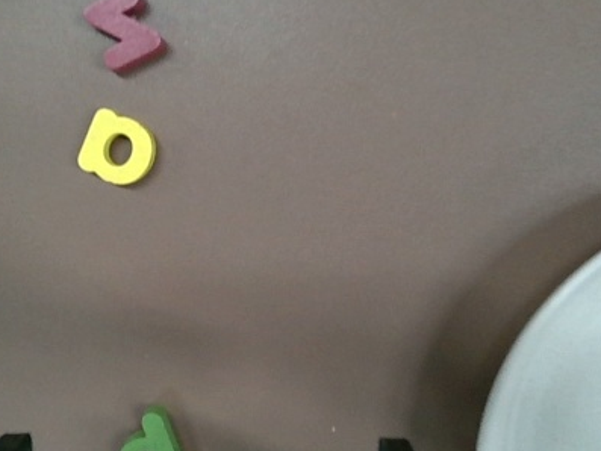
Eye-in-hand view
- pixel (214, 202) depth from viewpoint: 22.0 centimetres
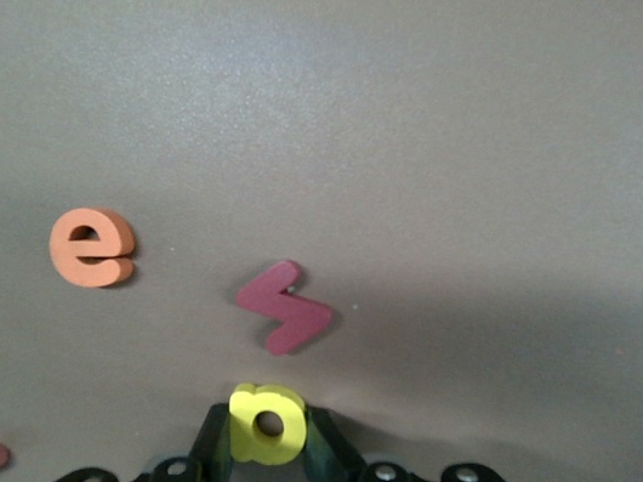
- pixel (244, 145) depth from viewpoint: 14.9 centimetres
